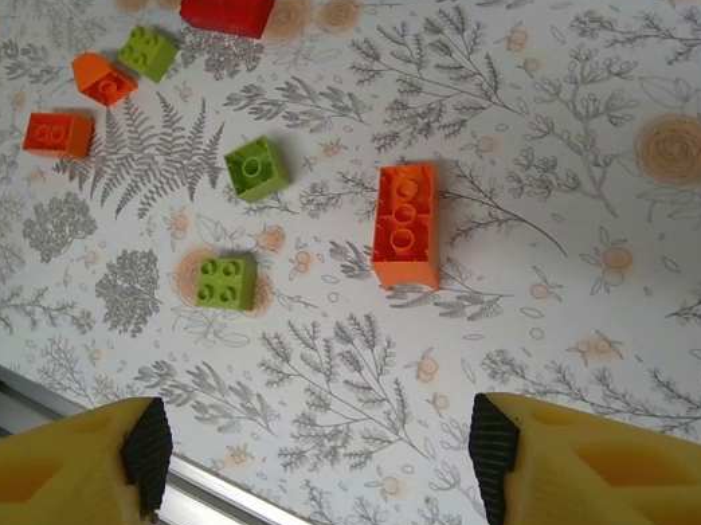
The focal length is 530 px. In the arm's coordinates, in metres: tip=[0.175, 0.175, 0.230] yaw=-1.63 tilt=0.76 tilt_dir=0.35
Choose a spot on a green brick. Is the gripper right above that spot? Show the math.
Green brick: pixel (258, 167)
Spot straight below the gripper: (457, 371)
Error right in the picture ≈ -0.116 m
Error up in the picture ≈ 0.131 m
Picture right, in the arm's axes = (cos(yaw), sin(yaw)) = (cos(-1.63), sin(-1.63)) = (-0.059, -0.998)
Picture up, in the arm's axes = (-sin(yaw), cos(yaw)) = (0.998, -0.059)
Move = error right × picture right + error up × picture up = -0.116 × (-0.059, -0.998) + 0.131 × (0.998, -0.059) = (0.138, 0.108) m
Target = tip + move = (0.175, 0.175) + (0.138, 0.108) = (0.313, 0.283) m
Length of the move = √(0.138² + 0.108²) = 0.175 m
Lined up (within 0.02 m)? 0.175 ≥ 0.02, so no
